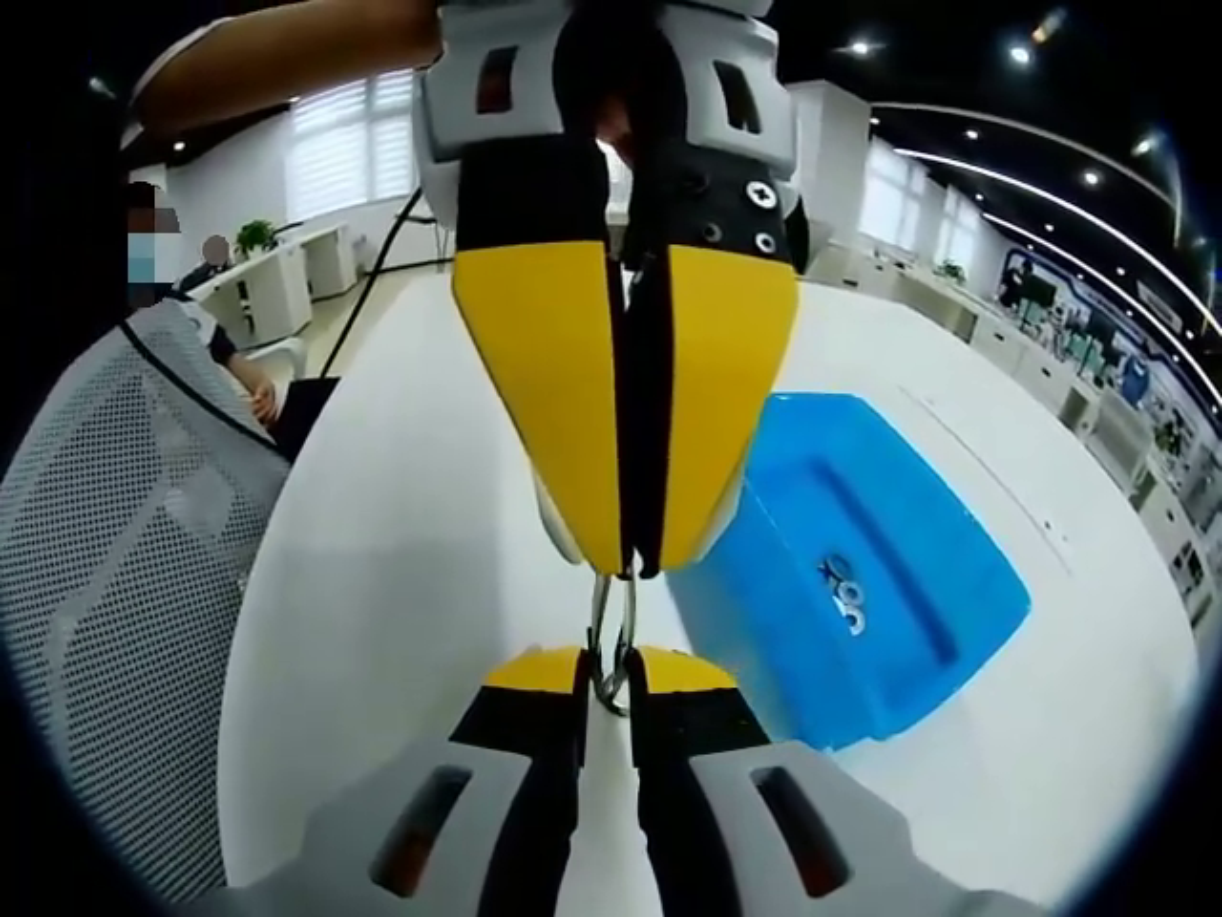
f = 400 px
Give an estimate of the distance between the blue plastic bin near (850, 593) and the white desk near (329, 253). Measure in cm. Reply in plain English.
The distance of the blue plastic bin near (850, 593) from the white desk near (329, 253) is about 432.4 centimeters.
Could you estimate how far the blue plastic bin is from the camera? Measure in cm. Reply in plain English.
The distance between the lens and the blue plastic bin is 16.5 centimeters.
